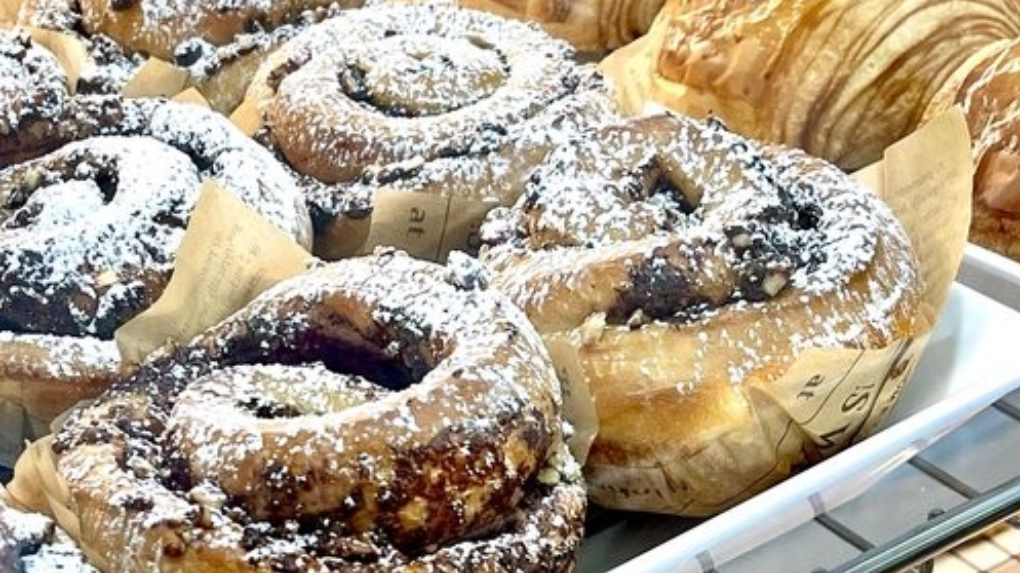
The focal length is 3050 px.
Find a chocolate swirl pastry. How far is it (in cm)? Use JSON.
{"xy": [323, 481], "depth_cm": 61.1}
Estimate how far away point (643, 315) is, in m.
0.658
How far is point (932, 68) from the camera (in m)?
0.764
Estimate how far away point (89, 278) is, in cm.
65.1
